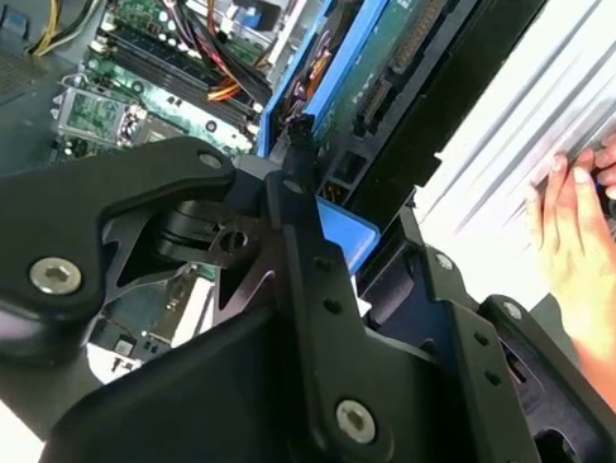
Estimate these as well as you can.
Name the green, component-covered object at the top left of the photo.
A circuit board
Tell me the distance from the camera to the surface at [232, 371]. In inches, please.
2.8 inches.
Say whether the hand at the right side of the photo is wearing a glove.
No, it's bare.
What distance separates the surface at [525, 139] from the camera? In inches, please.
18.8 inches.
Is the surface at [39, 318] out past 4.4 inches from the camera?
No.
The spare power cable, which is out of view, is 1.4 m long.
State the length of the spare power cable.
1.4 m
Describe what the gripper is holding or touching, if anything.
The gripper appears to be touching or reaching for a bright blue part inside the open computer.
